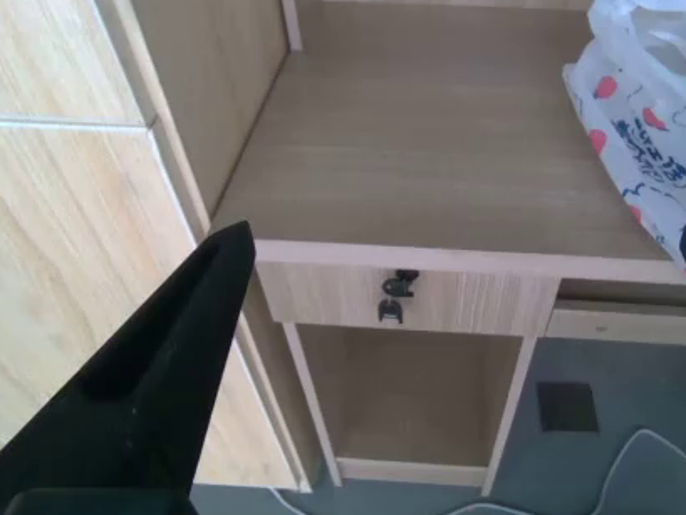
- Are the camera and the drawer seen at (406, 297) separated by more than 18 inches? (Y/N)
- Y
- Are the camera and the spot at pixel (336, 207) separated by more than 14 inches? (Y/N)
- Y
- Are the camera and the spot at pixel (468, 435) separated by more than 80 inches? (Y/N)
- N
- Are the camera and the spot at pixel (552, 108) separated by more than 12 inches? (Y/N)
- Y
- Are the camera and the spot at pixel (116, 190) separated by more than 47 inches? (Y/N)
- N
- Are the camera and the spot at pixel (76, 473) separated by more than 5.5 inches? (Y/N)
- N
